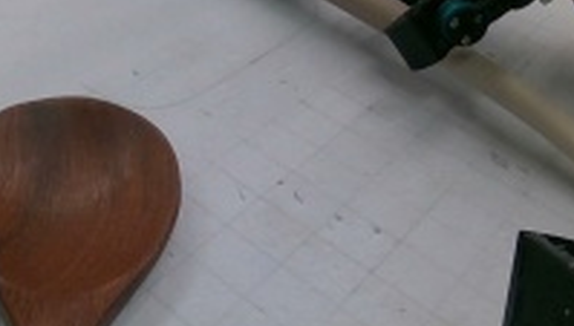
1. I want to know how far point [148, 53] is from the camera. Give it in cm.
28.4
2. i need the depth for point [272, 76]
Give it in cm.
28.9
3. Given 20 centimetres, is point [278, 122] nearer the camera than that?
no
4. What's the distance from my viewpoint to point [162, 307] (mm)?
186
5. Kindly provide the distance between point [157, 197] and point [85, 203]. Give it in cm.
2.5
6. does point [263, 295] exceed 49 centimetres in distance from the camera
no
